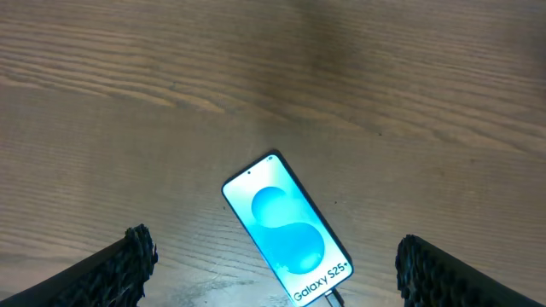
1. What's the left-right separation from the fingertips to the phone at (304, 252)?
31 mm right
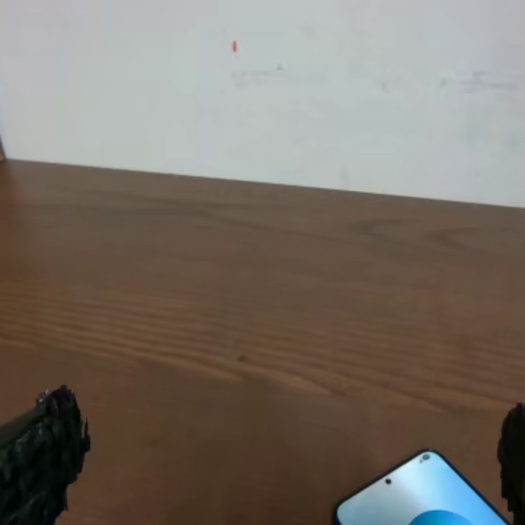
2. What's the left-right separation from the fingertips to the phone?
70 mm right
